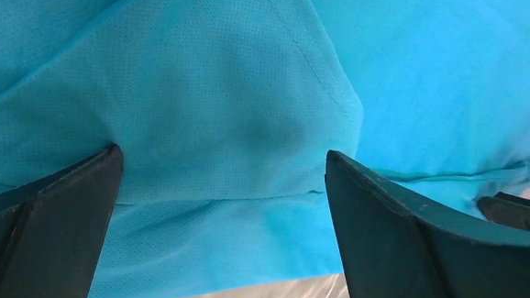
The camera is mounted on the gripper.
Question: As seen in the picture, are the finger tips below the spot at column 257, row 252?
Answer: No.

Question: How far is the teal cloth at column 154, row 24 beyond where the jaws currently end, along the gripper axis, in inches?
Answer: 1.1 in.

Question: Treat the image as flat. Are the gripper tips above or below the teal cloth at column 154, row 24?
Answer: Below.

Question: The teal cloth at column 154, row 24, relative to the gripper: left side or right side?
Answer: Left.

